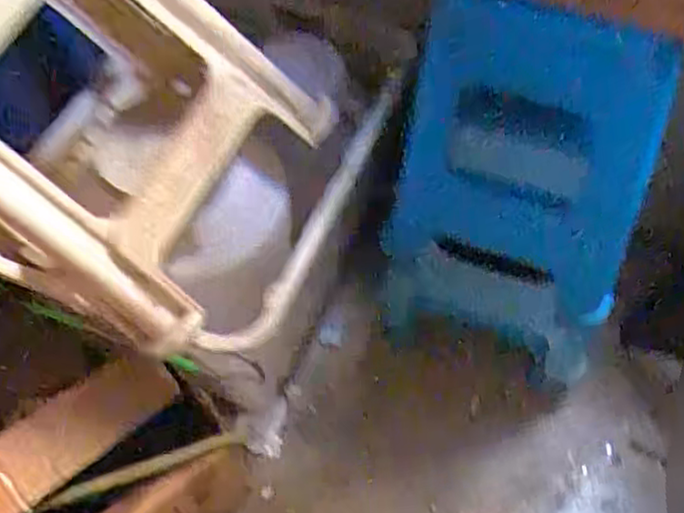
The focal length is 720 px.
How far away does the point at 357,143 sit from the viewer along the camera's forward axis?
1.043 meters

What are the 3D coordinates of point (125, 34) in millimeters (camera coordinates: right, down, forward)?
(-305, -311, 1036)

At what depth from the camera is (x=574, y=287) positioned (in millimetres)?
1088

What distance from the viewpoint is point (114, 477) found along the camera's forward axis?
1016 mm

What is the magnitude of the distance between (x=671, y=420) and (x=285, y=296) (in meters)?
0.679

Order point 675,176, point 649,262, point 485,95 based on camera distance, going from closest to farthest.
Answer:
point 485,95, point 675,176, point 649,262

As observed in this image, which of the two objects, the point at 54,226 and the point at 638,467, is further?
the point at 638,467

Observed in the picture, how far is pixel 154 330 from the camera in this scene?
0.932 m

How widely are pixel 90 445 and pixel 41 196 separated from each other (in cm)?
39.6

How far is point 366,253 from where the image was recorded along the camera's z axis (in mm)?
1163

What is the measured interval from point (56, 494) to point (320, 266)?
52.7cm

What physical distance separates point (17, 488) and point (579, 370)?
87.6cm

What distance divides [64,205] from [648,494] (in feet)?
3.274

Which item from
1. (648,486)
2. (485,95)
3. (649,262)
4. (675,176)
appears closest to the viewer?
(485,95)

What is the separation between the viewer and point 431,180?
100.1 cm

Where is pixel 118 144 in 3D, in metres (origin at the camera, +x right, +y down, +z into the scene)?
(-0.308, -0.153, 1.007)

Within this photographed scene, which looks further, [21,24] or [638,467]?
[638,467]

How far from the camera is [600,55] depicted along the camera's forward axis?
0.743 meters

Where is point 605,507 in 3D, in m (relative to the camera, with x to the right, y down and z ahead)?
(0.431, 0.412, 1.149)

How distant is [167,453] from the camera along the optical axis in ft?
3.317

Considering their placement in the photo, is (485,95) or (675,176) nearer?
(485,95)

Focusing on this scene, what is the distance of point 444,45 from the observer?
720mm

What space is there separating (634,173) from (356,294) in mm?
485
